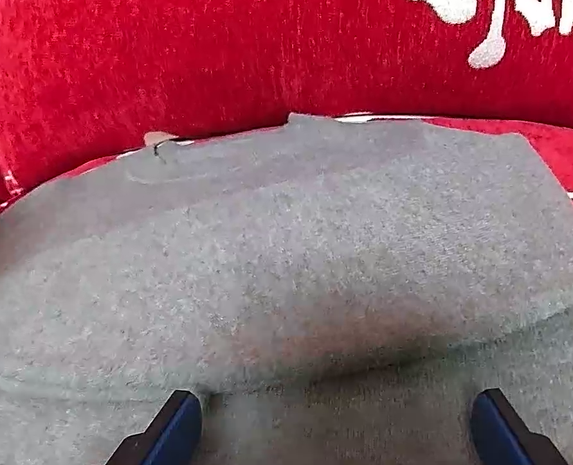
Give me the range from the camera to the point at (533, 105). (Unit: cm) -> 29.2 cm.
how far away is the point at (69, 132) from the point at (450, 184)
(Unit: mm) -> 380 mm.
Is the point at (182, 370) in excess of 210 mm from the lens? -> Nope.
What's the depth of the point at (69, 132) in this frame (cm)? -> 37.8 cm.
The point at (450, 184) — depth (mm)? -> 201 mm.
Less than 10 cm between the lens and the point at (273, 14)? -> Nope.
